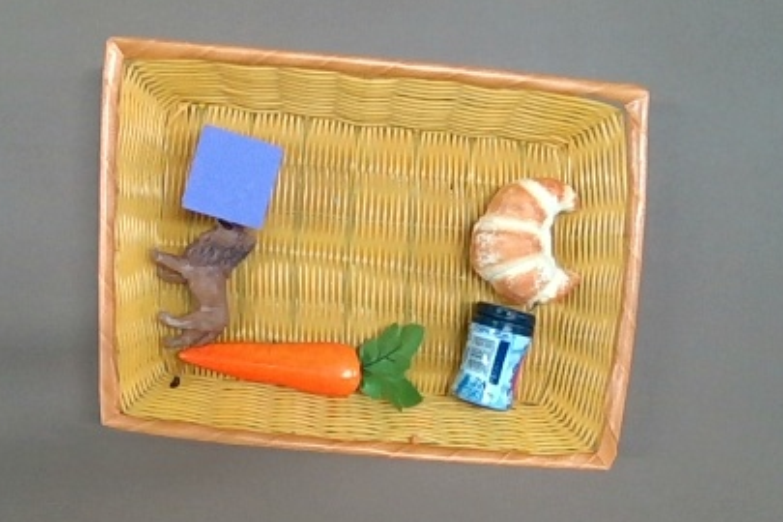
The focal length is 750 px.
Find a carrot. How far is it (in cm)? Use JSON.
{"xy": [329, 370], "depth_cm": 58.6}
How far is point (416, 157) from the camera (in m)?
0.598
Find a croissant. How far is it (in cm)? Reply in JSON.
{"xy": [513, 250], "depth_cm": 56.3}
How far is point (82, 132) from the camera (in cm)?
59.5
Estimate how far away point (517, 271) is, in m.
0.567
